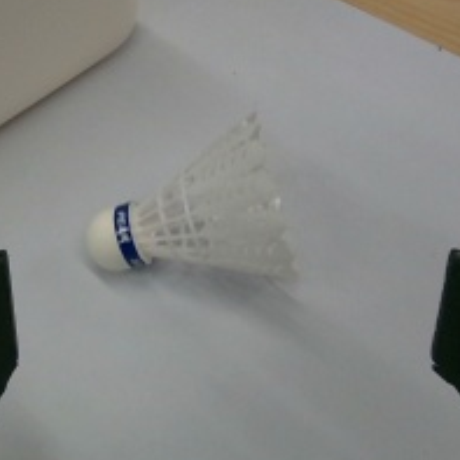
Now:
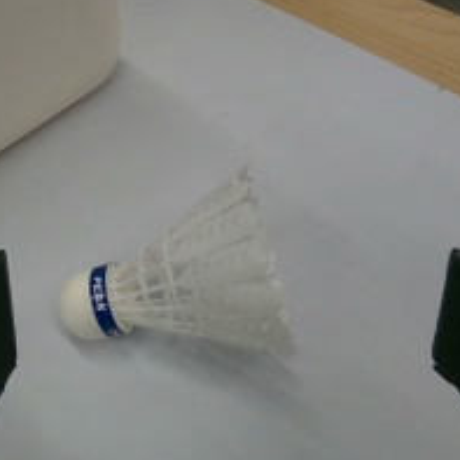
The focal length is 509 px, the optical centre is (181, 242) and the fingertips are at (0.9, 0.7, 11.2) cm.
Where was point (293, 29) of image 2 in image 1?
out of view
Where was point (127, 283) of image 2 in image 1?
[148, 217]
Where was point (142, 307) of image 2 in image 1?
[161, 238]
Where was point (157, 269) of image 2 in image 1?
[174, 203]
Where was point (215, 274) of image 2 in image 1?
[227, 202]
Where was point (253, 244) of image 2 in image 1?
[261, 174]
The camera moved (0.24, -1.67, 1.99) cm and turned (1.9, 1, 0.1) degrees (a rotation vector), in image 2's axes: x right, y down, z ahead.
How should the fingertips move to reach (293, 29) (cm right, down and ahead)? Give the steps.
Same point in image 1: out of view, so can't triangulate
Depth ≈ 28.4 cm
Right of the camera = (x - centre x) × depth / focal length = (293 - 181) × 28.4 / 509 = 6.2 cm
Down from the camera = (y - centre y) × depth / focal length = (29 - 242) × 28.4 / 509 = -11.9 cm
Offset = (right, down, depth) - fingertips = (6.2, -11.9, 28.4) - (0.9, 0.7, 11.2) = (5.3, -12.6, 17.2) cm
Between the fingers? no
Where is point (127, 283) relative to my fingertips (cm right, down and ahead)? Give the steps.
Same point in image 1: (148, 217)
Lens distortion: small
With the camera's turn undone = (148, 217) rotated by (-1.9, -1, -0.1) degrees = (139, 234)
Shift in y = 234 - 283 = -49 px
Pixels from centre = 234 - 242 = -8 px
Depth = (focal length × move down - pixels from centre × move ahead) / shift = (509 × (-1.67) - (-8) × 1.99) / (-49) = (-850.03 - (-15.92)) / (-49) = -834.11 / (-49) = 17.0 cm
Right of the camera = (x - centre x) × depth / focal length = (127 - 181) × 17.0 / 509 = -1.8 cm
Down from the camera = (y - centre y) × depth / focal length = (283 - 242) × 17.0 / 509 = 1.4 cm
Offset = (right, down, depth) - fingertips = (-1.8, 1.4, 17.0) - (0.9, 0.7, 11.2) = (-2.7, 0.7, 5.8) cm
Between the fingers? no
